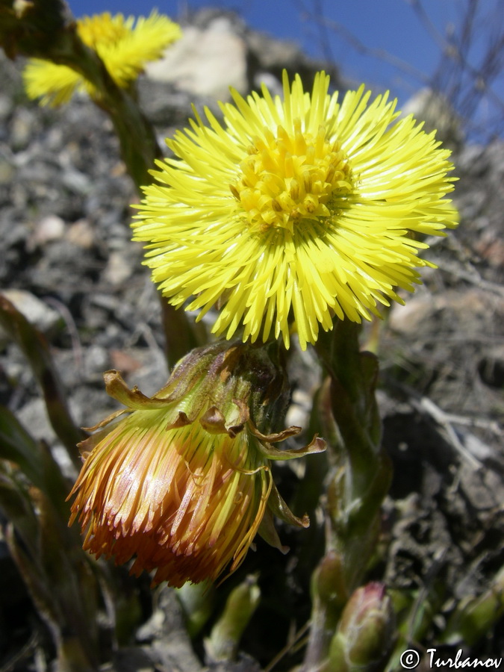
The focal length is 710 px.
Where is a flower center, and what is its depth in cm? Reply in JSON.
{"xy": [290, 178], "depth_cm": 6.7}
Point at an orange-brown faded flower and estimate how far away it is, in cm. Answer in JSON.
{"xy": [185, 472], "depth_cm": 5.7}
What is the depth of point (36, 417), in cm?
11.6
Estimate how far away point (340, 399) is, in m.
0.065
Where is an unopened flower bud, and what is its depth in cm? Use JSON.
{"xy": [233, 621], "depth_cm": 8.2}
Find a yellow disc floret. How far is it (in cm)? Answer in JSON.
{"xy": [294, 211], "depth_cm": 6.6}
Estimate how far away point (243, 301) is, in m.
0.060
